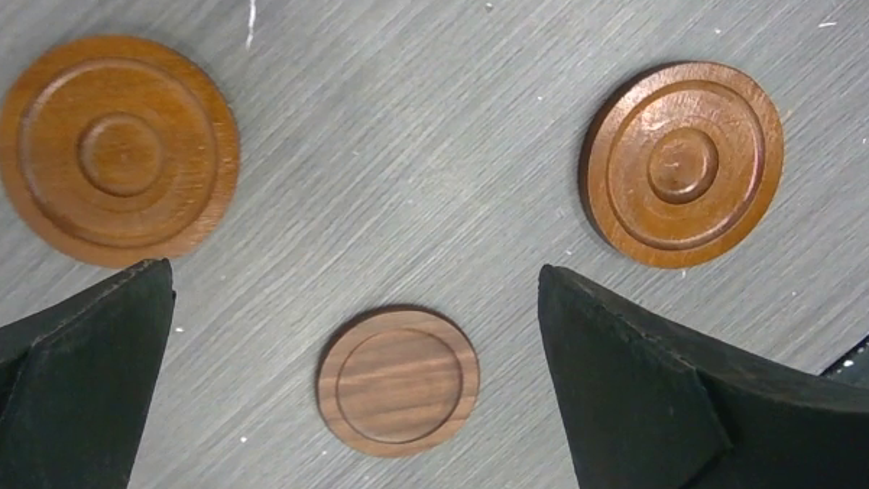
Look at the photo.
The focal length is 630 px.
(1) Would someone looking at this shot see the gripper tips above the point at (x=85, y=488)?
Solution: Yes.
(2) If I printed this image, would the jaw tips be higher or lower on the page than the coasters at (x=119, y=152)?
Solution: Lower.
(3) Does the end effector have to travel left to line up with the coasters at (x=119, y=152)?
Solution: Yes.
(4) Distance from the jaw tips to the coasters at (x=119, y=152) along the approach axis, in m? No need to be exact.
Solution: 0.12 m.
